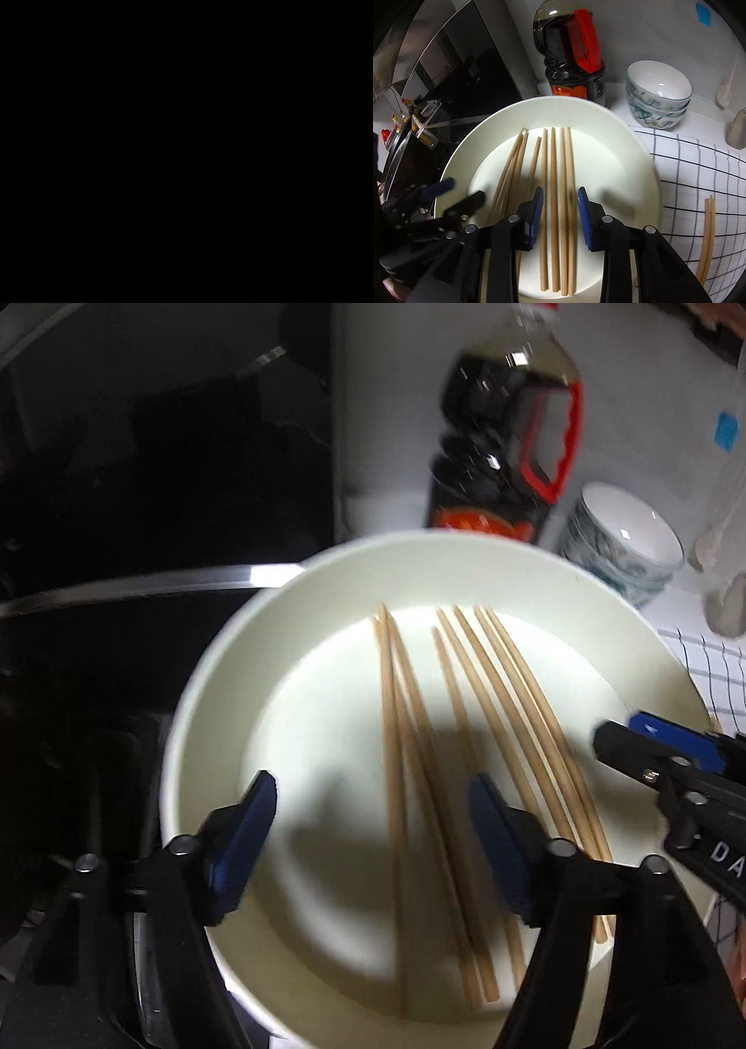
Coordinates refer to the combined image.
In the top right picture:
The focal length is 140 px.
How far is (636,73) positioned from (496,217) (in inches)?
12.02

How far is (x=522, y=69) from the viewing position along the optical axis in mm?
256

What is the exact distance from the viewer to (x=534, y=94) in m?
0.324

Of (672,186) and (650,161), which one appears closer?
(650,161)

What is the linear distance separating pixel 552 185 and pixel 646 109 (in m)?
0.174

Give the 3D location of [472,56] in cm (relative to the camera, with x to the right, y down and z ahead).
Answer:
(-17.6, -20.5, 19.0)

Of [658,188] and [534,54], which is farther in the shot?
[534,54]

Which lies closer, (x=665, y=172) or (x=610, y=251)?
(x=610, y=251)

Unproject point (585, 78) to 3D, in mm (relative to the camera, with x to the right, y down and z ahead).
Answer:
(35, -115, 182)

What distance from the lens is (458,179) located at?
20.0 cm

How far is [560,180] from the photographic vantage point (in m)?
0.186

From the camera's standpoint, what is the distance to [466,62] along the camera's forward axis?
20.3cm

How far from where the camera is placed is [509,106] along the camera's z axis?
210 millimetres

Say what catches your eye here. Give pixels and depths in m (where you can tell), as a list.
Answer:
- chopsticks (554, 186): 0.183 m
- checked cloth (699, 167)
- dark sauce bottle (573, 58): 0.166 m

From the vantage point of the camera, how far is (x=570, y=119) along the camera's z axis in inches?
8.23

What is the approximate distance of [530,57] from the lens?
10.38 inches

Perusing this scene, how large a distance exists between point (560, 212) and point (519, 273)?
100 millimetres

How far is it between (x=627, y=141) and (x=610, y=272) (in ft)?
0.438
